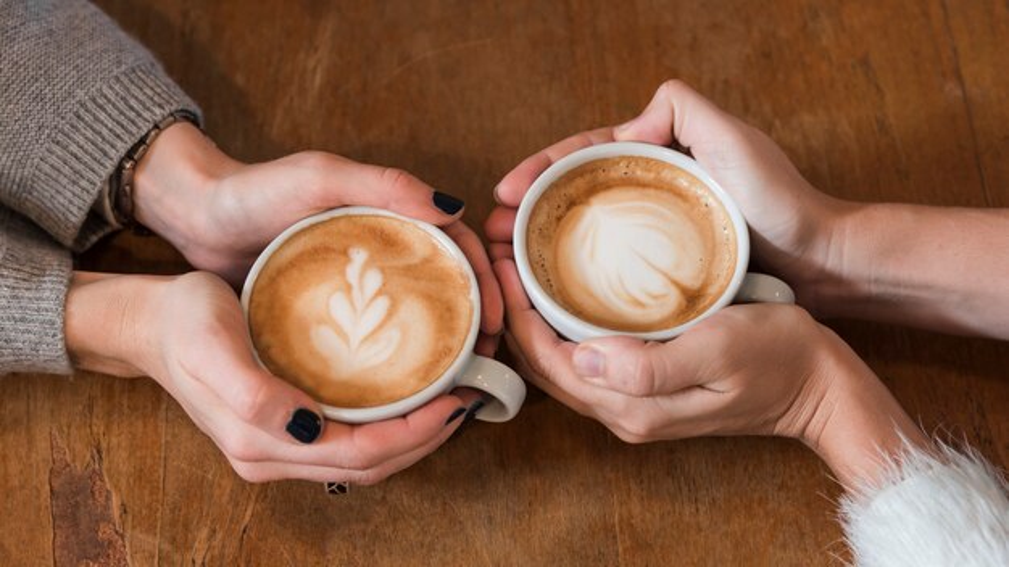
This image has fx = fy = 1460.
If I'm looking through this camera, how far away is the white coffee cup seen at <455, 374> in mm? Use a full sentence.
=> The camera depth at the white coffee cup seen at <455, 374> is 581 mm.
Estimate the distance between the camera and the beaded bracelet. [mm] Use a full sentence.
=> The beaded bracelet lies at roughly 669 mm from the camera.
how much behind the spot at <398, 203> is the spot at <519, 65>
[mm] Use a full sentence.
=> The offset in depth of the spot at <519, 65> relative to the spot at <398, 203> is 124 mm.
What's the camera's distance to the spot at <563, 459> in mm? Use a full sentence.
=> The camera depth at the spot at <563, 459> is 637 mm.
